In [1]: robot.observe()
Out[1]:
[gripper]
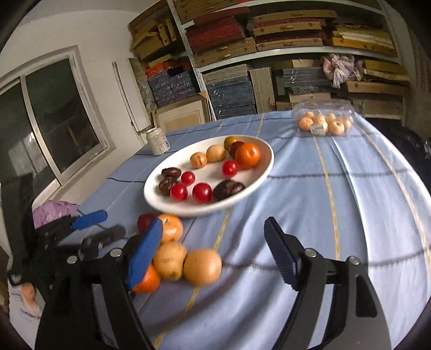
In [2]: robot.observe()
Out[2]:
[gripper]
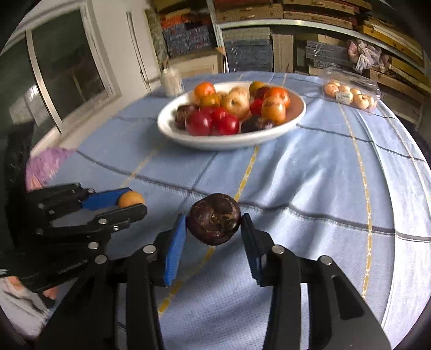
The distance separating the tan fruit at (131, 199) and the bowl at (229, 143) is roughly 0.12 m.
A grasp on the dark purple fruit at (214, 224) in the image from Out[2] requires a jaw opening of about 0.04 m.
